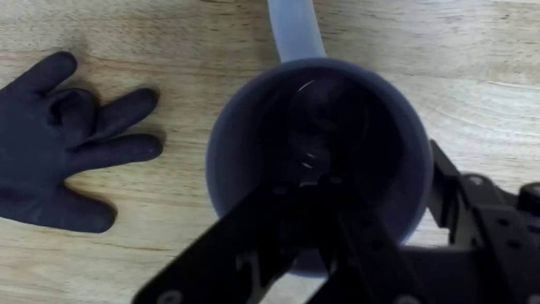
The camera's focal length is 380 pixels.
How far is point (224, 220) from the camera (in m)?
0.105
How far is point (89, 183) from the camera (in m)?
0.288
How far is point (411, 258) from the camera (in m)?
0.092
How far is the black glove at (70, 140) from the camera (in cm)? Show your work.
Real span ≈ 10.6 cm
Endpoints: (56, 228), (79, 88)
Span in pixels = √((79 − 56)² + (228 − 88)²) = 142 px
Distance from the camera = focal length × real span ÷ span in pixels = 380 × 10.6 ÷ 142 = 28.4 cm
